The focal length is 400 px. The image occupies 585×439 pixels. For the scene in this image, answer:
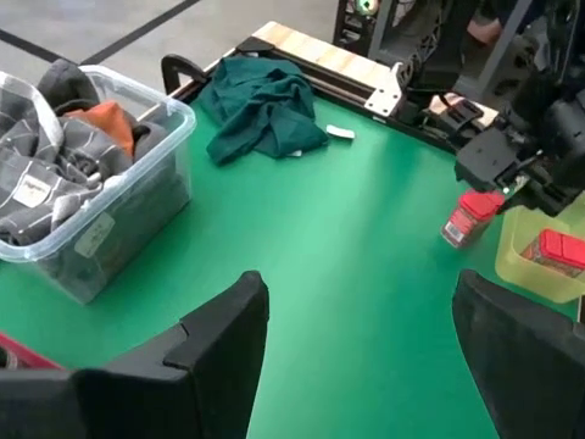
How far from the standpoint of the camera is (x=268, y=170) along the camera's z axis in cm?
65.5

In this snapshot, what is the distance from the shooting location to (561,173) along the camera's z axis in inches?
12.85

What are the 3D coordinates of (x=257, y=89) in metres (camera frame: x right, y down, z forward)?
(-0.060, -0.229, 0.703)

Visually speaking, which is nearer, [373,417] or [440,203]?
[373,417]

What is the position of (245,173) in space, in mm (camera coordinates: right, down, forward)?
(-74, -74, 646)

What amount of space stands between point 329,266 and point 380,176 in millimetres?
205

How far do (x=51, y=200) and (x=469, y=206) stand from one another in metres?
0.50

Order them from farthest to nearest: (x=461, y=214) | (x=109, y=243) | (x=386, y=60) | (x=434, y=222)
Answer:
(x=386, y=60) > (x=434, y=222) > (x=461, y=214) > (x=109, y=243)

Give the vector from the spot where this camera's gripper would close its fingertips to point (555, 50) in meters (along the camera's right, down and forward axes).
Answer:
(0.206, -0.165, 0.212)

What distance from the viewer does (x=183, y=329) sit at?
72 millimetres

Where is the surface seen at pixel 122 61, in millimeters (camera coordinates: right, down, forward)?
(-917, -857, 2213)

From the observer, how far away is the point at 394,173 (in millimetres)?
671

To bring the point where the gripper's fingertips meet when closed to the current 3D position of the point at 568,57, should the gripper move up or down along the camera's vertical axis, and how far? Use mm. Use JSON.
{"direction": "up", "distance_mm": 154}

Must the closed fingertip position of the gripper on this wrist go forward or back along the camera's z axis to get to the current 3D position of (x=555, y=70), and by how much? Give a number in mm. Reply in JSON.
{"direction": "forward", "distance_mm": 213}

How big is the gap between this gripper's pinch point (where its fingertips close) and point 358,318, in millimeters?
420

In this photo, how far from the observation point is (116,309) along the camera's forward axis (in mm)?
498

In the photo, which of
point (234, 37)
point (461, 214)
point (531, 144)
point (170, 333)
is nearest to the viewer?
point (170, 333)

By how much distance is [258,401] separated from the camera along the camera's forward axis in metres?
0.44

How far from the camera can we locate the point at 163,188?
52.1 centimetres

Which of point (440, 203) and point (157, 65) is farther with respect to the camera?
point (157, 65)

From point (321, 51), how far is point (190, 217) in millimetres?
512

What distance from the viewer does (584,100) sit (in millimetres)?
315

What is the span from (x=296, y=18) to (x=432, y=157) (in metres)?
2.32

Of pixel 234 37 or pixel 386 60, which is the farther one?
pixel 234 37

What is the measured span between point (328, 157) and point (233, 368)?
62.4 centimetres

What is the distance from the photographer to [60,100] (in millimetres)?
504

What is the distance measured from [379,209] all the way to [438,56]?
0.836 ft
